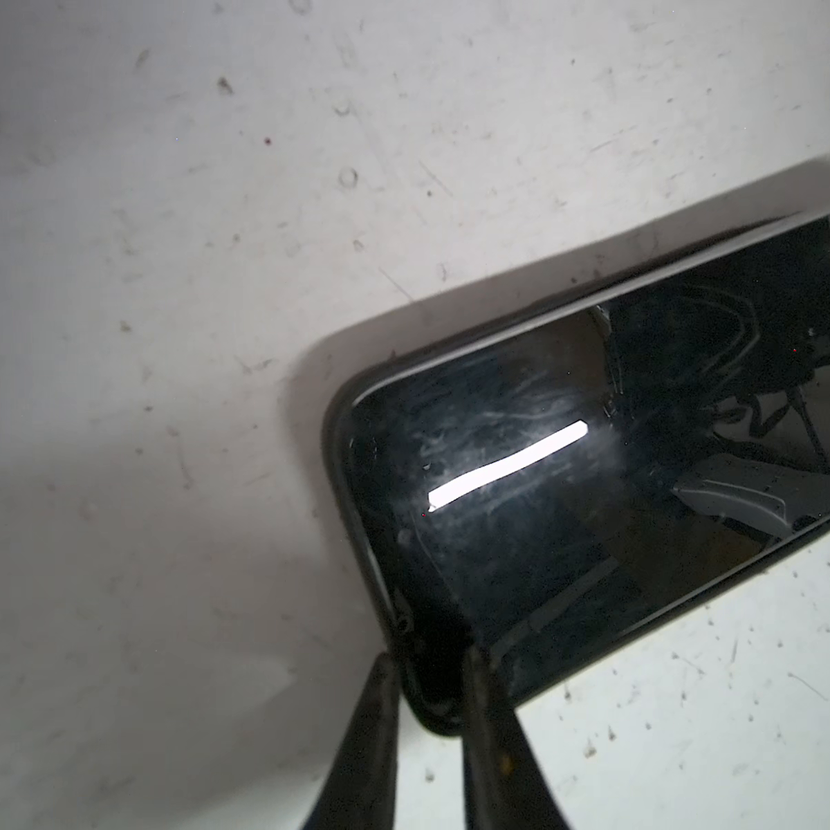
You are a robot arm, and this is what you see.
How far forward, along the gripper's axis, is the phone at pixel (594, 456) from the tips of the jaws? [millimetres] Around 20 mm
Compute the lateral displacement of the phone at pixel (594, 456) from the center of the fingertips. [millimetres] 35 mm to the right
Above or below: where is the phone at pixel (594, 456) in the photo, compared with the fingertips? Above
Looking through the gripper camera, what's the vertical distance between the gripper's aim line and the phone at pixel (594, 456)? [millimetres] 35 mm up
